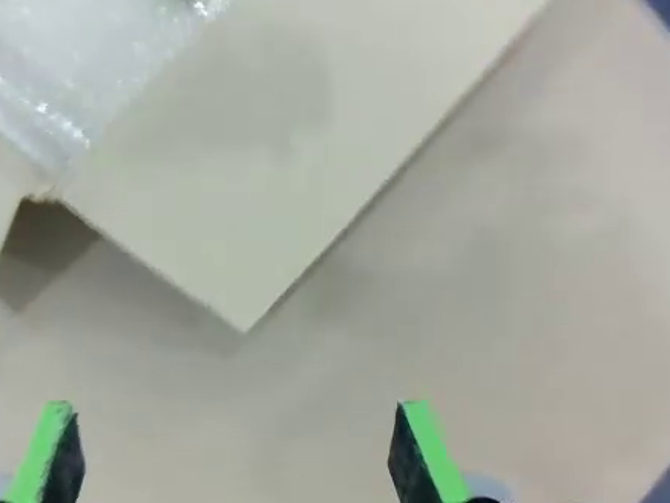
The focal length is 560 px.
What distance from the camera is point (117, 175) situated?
22.7 centimetres

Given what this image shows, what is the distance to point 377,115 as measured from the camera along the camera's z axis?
286mm

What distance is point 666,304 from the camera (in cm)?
37.9

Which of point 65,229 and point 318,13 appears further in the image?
point 65,229

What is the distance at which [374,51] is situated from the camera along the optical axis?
0.890 feet

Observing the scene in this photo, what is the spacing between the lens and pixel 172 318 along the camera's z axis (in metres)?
0.322

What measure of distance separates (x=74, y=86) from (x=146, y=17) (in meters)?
0.061

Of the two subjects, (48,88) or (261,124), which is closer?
(261,124)

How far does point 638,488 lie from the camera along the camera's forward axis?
38.3 cm

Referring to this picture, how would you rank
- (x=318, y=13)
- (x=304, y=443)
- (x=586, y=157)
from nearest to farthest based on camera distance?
(x=318, y=13)
(x=304, y=443)
(x=586, y=157)

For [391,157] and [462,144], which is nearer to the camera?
[391,157]

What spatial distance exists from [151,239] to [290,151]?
0.080 meters

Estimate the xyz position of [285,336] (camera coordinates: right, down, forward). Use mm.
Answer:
(-29, 51, 333)

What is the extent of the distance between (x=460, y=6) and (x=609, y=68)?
155 millimetres

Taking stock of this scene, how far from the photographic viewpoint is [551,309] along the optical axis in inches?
14.22

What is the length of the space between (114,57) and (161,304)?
15.3 centimetres

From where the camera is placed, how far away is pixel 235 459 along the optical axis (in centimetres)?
33.1

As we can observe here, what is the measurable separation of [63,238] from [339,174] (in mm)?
171

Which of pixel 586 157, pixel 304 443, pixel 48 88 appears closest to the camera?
pixel 48 88

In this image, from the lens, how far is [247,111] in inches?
9.77

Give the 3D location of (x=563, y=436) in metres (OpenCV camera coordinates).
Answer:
(0.169, 0.131, 0.367)

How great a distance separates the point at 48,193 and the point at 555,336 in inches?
12.74

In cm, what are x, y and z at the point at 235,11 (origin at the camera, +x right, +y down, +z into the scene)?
(-4.2, -10.7, 22.9)
